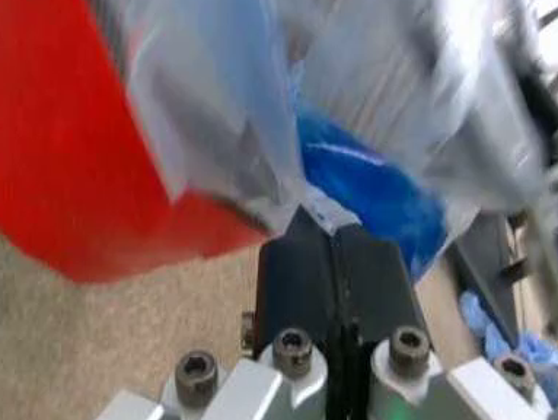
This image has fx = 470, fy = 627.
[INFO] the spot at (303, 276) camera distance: 5 inches.
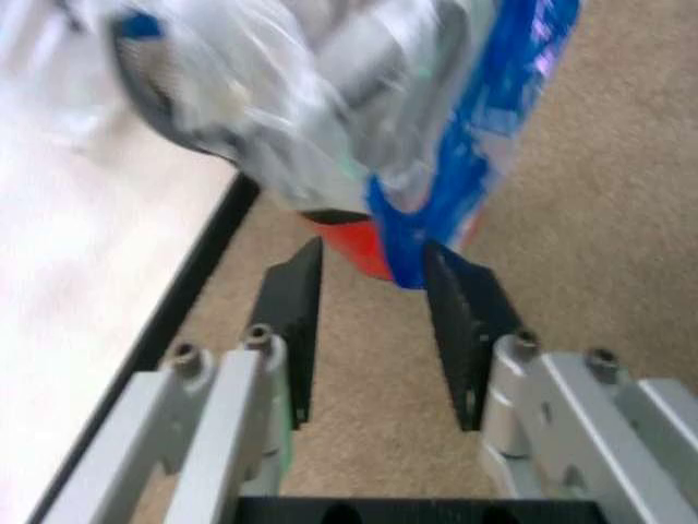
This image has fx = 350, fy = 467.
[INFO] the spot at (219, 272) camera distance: 22 inches.
